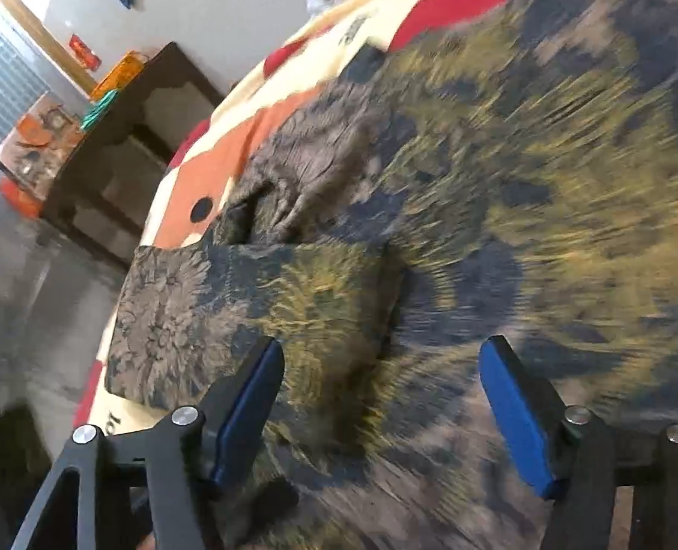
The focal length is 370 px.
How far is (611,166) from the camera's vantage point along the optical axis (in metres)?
0.109

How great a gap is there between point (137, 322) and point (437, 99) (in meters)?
0.284

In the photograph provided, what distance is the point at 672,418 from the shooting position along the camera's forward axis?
7.3cm

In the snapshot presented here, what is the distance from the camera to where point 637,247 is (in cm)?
9.9

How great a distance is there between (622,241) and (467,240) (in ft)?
0.220

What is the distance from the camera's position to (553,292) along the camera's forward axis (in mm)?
120

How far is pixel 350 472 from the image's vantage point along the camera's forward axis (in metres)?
0.145

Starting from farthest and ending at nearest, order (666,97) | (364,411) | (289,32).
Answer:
(289,32)
(364,411)
(666,97)

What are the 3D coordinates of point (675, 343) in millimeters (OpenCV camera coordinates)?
(108, 26, 81)

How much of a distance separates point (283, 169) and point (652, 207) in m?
0.212

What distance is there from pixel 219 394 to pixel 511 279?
11.2 cm

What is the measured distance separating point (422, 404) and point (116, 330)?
0.932ft

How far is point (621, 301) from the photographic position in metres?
0.100

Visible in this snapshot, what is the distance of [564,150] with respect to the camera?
0.124 metres

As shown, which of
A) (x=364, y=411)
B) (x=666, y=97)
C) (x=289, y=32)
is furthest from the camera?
(x=289, y=32)

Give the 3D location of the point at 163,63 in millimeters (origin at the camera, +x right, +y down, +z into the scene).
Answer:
(-857, -957, 1387)

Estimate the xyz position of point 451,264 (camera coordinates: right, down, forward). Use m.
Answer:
(0.049, -0.004, 0.155)

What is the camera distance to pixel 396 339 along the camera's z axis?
0.162m

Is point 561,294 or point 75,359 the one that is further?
point 75,359

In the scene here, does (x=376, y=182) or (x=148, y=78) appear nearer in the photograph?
(x=376, y=182)

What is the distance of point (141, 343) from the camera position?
0.874ft

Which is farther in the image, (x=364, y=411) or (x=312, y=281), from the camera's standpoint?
(x=312, y=281)

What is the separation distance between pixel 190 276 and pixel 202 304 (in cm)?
3.5
